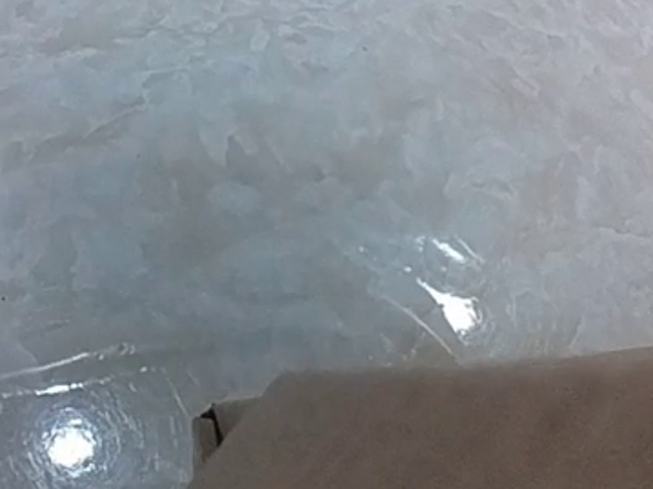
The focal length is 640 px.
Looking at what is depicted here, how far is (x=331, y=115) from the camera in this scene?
25.9 cm

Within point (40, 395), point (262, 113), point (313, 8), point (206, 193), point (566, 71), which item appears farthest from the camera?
point (566, 71)

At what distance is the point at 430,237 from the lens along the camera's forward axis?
9.60 inches

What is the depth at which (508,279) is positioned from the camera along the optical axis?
9.60 inches

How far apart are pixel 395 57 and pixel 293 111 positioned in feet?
0.20

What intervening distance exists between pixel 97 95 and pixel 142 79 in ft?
0.07

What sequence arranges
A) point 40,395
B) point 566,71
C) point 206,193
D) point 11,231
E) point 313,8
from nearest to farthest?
1. point 40,395
2. point 11,231
3. point 206,193
4. point 313,8
5. point 566,71

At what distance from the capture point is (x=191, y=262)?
0.715 ft

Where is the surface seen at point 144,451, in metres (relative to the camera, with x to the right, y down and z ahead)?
(-0.055, 0.065, 0.187)

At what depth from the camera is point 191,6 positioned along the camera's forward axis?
10.62 inches

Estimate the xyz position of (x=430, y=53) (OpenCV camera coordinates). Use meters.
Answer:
(0.049, -0.088, 0.288)

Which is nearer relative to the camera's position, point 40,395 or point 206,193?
point 40,395

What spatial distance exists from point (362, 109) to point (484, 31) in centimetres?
9.2

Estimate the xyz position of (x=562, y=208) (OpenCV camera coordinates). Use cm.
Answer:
(10.2, -1.5, 26.6)

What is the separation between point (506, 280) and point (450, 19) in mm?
140

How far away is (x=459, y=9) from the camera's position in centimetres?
30.8

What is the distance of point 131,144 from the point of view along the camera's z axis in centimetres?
23.3

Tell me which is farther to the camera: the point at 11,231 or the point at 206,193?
the point at 206,193

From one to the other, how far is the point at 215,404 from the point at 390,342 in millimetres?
64

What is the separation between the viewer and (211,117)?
0.807ft

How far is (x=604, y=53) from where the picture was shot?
1.057 ft

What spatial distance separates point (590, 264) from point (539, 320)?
4.0 centimetres
